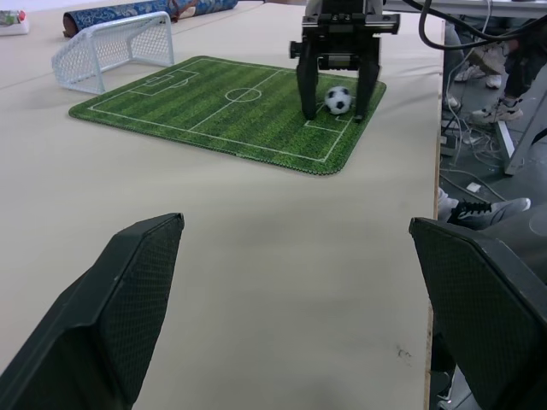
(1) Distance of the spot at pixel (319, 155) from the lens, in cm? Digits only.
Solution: 22.5
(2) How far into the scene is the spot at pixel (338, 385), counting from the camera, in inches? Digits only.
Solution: 4.3
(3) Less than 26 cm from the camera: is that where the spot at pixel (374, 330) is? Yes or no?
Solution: yes
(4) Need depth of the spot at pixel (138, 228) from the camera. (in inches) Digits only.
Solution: 3.2
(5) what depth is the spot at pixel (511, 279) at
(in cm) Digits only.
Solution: 6.3
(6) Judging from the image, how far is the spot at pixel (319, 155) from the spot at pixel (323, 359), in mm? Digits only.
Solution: 140
